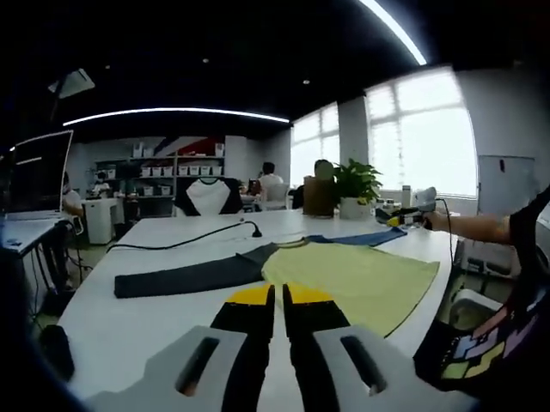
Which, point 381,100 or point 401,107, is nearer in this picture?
point 401,107

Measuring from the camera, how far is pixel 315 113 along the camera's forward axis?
12.180 feet

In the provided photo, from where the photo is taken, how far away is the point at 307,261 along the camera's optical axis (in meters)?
0.430

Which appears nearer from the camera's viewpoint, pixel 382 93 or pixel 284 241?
pixel 284 241

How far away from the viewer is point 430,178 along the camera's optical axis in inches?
68.82

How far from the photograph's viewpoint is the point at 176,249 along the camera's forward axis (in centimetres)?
46.7

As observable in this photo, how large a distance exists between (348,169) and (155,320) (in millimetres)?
1114

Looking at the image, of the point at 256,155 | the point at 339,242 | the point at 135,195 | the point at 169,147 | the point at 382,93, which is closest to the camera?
the point at 339,242

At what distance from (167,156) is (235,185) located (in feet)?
14.194

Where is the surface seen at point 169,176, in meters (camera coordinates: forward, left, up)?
(4.292, 3.077, 0.747)

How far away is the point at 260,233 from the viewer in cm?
65.3

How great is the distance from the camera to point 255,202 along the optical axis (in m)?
3.029

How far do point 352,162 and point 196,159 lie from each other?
473.2 centimetres

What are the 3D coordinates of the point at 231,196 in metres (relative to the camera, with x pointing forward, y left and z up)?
(1.258, 0.352, 0.052)

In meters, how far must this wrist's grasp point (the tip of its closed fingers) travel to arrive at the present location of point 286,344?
0.128

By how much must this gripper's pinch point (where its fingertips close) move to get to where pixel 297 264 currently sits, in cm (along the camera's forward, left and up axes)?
(28.4, -4.2, -9.5)

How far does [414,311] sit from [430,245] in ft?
1.389

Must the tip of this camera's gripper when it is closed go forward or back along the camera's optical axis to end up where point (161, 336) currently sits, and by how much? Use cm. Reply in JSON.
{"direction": "forward", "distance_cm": 2.1}

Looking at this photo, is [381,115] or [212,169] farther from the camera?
[212,169]

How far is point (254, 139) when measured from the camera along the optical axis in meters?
5.950

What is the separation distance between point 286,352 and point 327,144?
373.3 cm

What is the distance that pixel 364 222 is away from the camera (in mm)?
904

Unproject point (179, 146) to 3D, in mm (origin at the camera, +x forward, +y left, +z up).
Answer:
(4582, 3026, 1697)

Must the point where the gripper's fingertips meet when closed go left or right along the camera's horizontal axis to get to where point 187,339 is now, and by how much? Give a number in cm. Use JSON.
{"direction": "left", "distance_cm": 3.0}

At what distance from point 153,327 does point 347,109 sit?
3572 millimetres

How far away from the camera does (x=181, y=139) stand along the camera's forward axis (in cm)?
462.0

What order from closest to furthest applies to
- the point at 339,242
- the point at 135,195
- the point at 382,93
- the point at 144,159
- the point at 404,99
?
the point at 339,242
the point at 404,99
the point at 382,93
the point at 135,195
the point at 144,159
